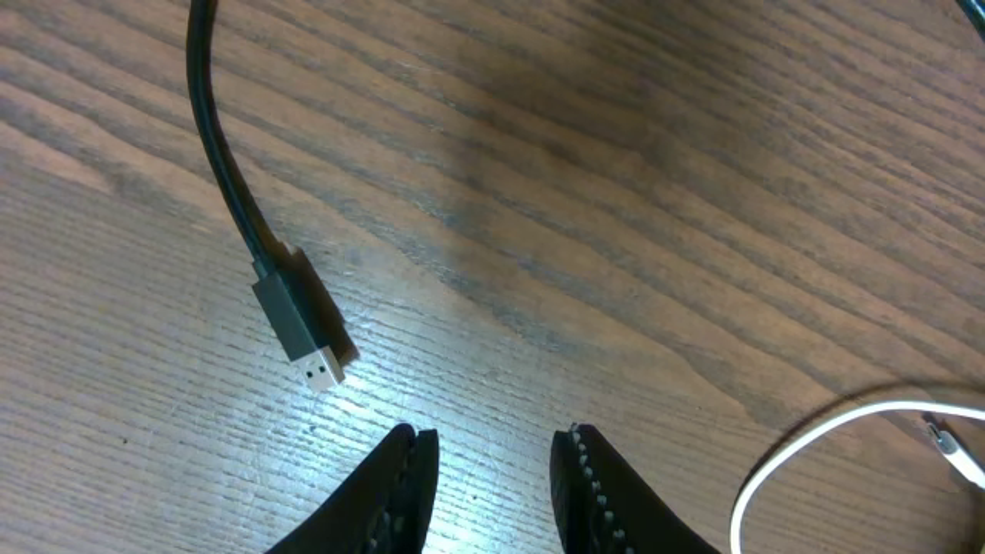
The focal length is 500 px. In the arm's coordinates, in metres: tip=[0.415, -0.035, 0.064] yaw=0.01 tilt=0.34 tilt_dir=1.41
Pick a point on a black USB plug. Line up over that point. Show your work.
Black USB plug: pixel (299, 307)
Spot straight below the gripper: (480, 352)
Offset right in the image: about -0.056 m
Offset up in the image: about 0.018 m
Image right, in the arm's axes = (cos(yaw), sin(yaw)) = (cos(0.01), sin(0.01)) = (1.000, 0.010)
Image up, in the arm's axes = (-sin(yaw), cos(yaw)) = (-0.010, 1.000)
Move = offset right * image right + offset up * image up = -0.056 * (1.000, 0.010) + 0.018 * (-0.010, 1.000) = (-0.056, 0.017) m
Target = tip + move = (0.415, -0.035) + (-0.056, 0.017) = (0.359, -0.018) m
Length of the move = sqrt((-0.056)^2 + 0.017^2) = 0.059 m
Lined up before moving (within 0.02 m)? 0.059 >= 0.02, so no
